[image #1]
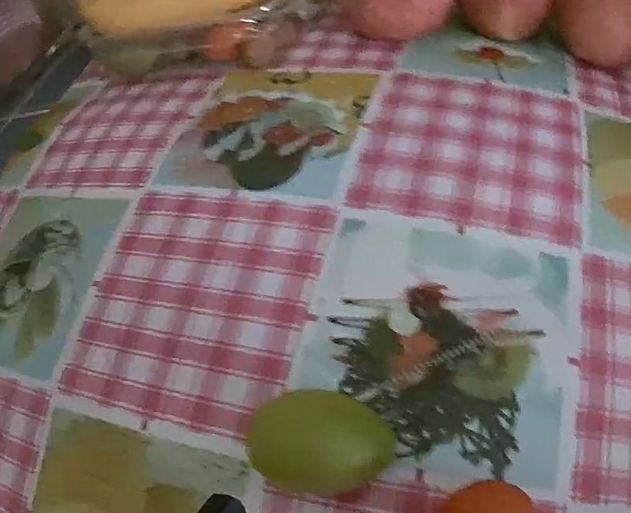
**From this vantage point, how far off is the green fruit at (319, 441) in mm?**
157

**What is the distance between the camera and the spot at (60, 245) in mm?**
280

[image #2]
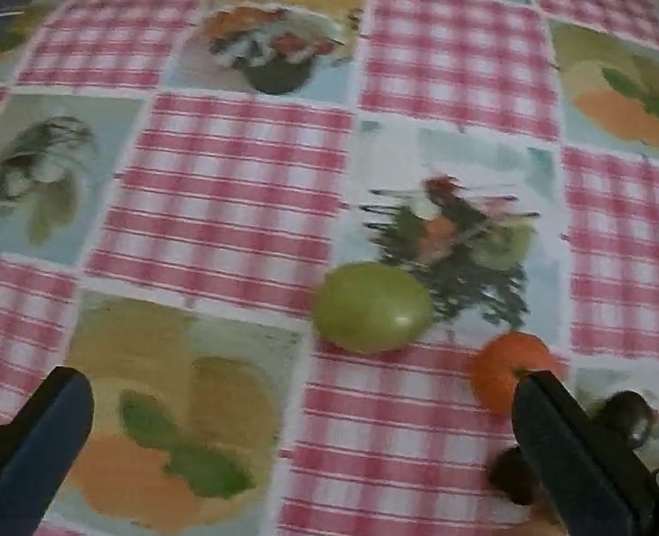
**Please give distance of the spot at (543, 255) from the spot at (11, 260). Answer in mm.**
293

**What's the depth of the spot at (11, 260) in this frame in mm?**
248

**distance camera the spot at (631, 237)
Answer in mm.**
253

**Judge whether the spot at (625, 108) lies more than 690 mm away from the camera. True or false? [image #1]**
false

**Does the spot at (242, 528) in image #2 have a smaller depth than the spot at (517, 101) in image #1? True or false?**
true

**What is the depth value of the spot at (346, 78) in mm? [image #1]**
319

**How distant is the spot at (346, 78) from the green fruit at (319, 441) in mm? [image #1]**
248

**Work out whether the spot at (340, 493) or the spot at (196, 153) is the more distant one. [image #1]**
spot at (196, 153)

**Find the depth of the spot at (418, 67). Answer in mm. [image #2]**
298

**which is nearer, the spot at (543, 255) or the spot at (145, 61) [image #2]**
spot at (543, 255)

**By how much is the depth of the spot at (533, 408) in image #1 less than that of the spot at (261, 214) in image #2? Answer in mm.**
81

